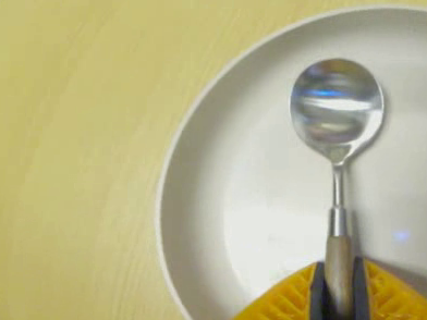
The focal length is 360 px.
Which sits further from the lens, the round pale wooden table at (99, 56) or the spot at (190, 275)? The round pale wooden table at (99, 56) is the farther one.
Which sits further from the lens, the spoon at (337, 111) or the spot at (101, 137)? The spot at (101, 137) is the farther one.
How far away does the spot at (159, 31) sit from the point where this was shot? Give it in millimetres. Approximately 239 millimetres.
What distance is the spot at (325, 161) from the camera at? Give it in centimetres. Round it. The camera is 16 centimetres from the spot at (325, 161).
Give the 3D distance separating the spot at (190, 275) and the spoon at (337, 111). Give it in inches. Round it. I'd say 4 inches.
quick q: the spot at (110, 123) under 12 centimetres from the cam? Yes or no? no
